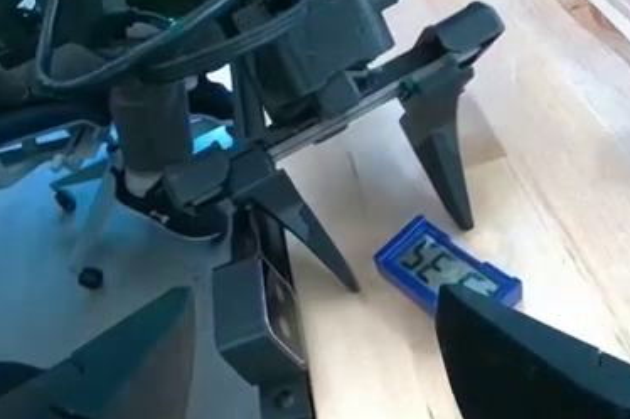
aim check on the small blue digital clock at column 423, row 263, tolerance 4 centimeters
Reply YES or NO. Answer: NO
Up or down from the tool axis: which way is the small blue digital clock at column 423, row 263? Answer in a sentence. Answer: To aim directly at the small blue digital clock at column 423, row 263, the end effector must shift, in its own frame, down.
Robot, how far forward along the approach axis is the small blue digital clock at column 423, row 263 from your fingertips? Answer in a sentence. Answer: For the fingertips to be even with the small blue digital clock at column 423, row 263, the arm must advance 14.6 centimeters.
